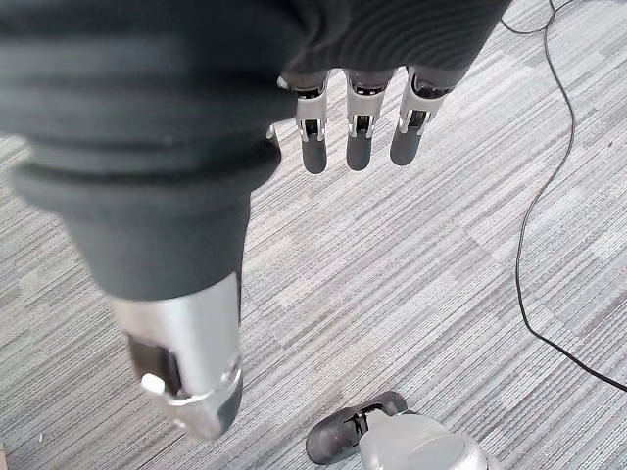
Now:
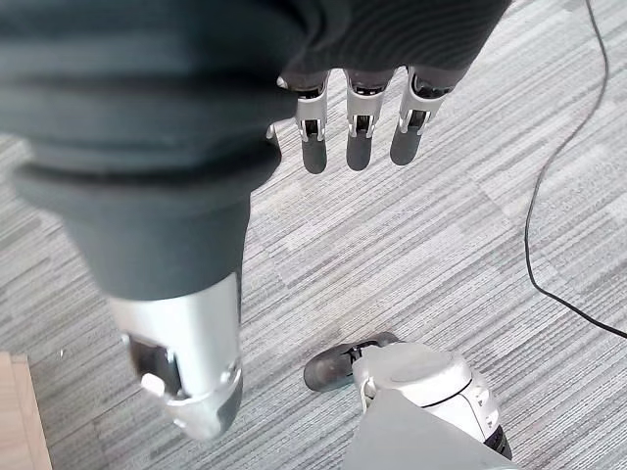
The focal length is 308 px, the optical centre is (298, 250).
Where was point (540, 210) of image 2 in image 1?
[528, 253]
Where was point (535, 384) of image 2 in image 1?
[548, 436]
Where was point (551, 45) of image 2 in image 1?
[517, 97]
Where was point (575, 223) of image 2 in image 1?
[563, 264]
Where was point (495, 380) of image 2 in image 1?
[507, 435]
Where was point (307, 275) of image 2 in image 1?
[303, 334]
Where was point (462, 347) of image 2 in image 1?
[470, 401]
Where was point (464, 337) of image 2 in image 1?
[471, 390]
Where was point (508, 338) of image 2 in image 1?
[515, 388]
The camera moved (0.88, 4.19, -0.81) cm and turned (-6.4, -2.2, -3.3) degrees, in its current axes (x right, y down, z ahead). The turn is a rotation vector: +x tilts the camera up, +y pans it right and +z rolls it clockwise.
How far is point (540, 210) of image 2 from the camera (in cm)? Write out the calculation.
Same point in image 1: (528, 253)
Lens distortion: small
With the camera's turn undone = (528, 253) rotated by (6.4, 2.2, 3.3) degrees = (548, 232)
Disparity in y = 232 - 210 = 22 px
Pixels from centre = 232 - 250 = -18 px
Depth = (focal length × move down - pixels from centre × move ahead) / disparity = (308 × 4.19 - (-18) × (-0.81)) / 22 = (1290.52 - 14.58) / 22 = 1275.94 / 22 = 58.0 cm
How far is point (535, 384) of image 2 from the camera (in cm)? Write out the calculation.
Same point in image 1: (548, 436)
Lens distortion: small
With the camera's turn undone = (548, 436) rotated by (6.4, 2.2, 3.3) degrees = (542, 410)
Disparity in y = 410 - 384 = 26 px
Pixels from centre = 410 - 250 = 160 px
Depth = (focal length × move down - pixels from centre × move ahead) / disparity = (308 × 4.19 - 160 × (-0.81)) / 26 = (1290.52 - (-129.6)) / 26 = 1420.12 / 26 = 54.6 cm
